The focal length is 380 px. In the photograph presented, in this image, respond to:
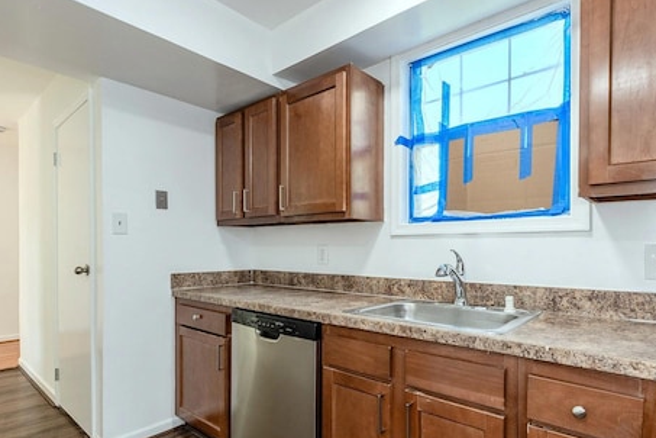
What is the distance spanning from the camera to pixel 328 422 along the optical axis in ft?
5.16

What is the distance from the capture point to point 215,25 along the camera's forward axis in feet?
7.12

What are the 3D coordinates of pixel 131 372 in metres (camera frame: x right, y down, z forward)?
(-1.22, 0.96, 2.32)

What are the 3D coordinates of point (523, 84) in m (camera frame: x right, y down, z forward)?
(0.93, -0.62, 1.81)

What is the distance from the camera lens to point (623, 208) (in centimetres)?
144

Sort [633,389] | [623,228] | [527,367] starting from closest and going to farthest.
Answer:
[633,389] < [527,367] < [623,228]

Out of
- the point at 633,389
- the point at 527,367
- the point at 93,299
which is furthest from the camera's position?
the point at 93,299

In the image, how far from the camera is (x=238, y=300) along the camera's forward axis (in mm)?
2033

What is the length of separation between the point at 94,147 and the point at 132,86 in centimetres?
45

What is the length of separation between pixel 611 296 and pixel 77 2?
2.45 m

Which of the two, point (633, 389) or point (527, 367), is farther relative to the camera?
point (527, 367)

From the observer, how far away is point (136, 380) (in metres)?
2.34

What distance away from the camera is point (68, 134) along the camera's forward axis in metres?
2.78

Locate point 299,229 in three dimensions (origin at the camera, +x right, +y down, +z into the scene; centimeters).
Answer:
(-20, 9, 272)

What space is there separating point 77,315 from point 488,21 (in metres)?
3.00

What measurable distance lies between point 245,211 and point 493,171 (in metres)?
1.57

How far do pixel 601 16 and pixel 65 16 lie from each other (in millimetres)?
2102

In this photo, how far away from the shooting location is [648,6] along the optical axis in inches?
46.9

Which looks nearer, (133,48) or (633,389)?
(633,389)

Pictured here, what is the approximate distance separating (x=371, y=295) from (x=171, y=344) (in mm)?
1406

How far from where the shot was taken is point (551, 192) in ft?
5.53

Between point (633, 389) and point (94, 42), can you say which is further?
point (94, 42)

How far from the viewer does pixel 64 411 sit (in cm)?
277
